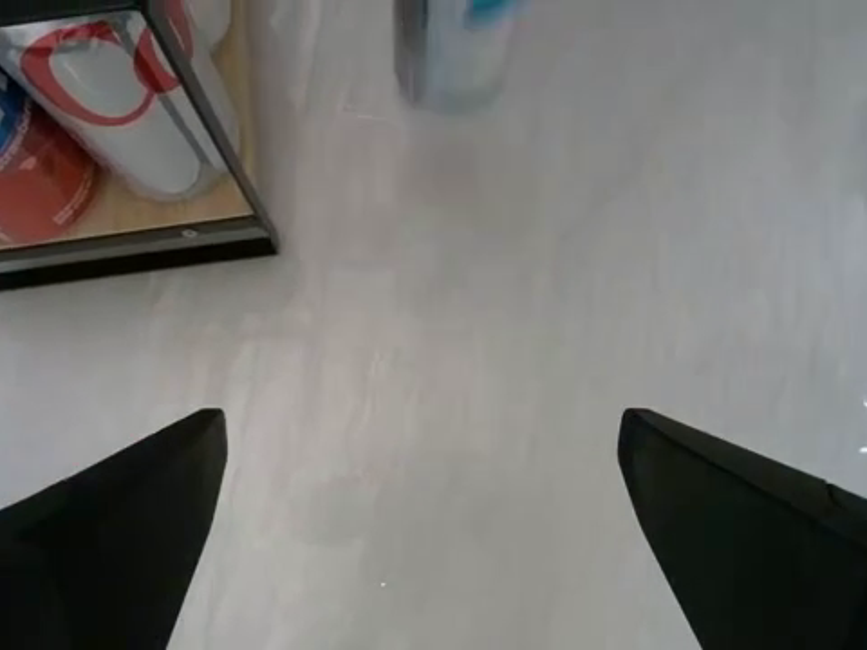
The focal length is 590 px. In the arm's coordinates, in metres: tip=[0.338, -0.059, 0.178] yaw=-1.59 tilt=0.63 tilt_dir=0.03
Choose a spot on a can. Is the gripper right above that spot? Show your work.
Can: pixel (87, 62)
Going straight down, the gripper lands at: (397, 473)
Gap right in the picture ≈ -0.096 m
Gap up in the picture ≈ 0.116 m
Picture right, in the arm's axes = (cos(yaw), sin(yaw)) = (cos(-1.59), sin(-1.59)) = (-0.019, -1.000)
Picture up, in the arm's axes = (-sin(yaw), cos(yaw)) = (1.000, -0.019)
Move = gap right * picture right + gap up * picture up = -0.096 * (-0.019, -1.000) + 0.116 * (1.000, -0.019) = (0.118, 0.094) m
Target = tip + move = (0.338, -0.059) + (0.118, 0.094) = (0.456, 0.035) m
Distance to move = sqrt(0.118^2 + 0.094^2) = 0.151 m
Lined up (within 0.02 m)? 0.151 >= 0.02, so no
